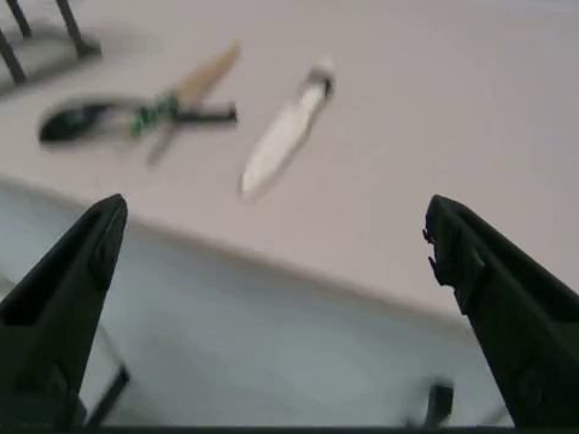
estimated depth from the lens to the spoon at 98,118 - 12.1 inches.
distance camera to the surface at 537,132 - 13.8 inches.
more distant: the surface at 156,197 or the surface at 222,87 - The surface at 222,87.
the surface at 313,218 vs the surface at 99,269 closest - The surface at 99,269.
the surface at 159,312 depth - 14.6 inches.
